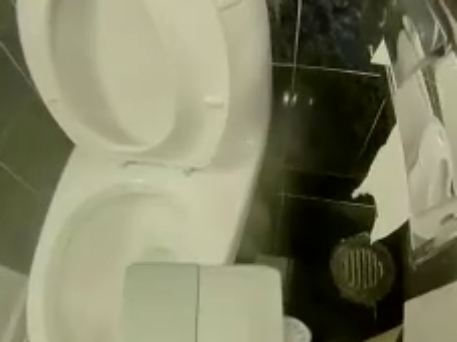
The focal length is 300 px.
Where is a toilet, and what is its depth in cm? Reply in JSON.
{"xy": [147, 45], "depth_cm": 42.7}
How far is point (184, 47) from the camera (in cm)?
37.6
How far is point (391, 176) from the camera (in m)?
0.273
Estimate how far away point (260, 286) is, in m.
0.075
